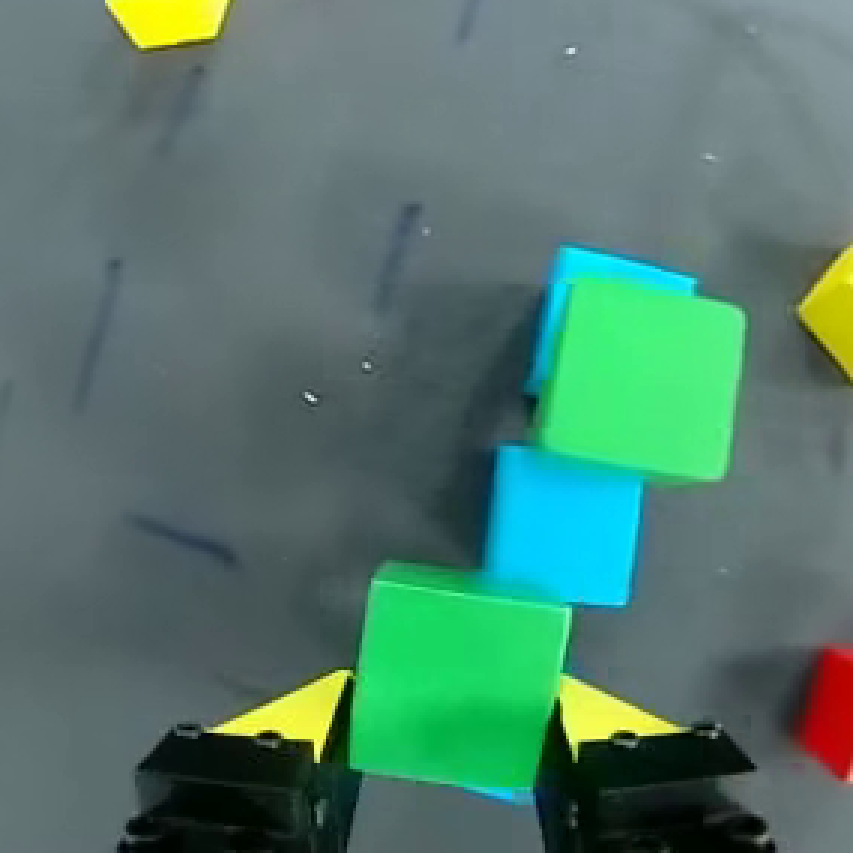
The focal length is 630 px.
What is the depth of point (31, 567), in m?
0.160
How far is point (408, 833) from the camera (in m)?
0.149
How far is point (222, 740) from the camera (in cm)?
7.1
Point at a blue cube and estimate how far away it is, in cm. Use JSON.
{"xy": [567, 519], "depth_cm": 12.4}
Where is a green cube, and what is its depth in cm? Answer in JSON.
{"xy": [459, 665], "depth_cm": 8.8}
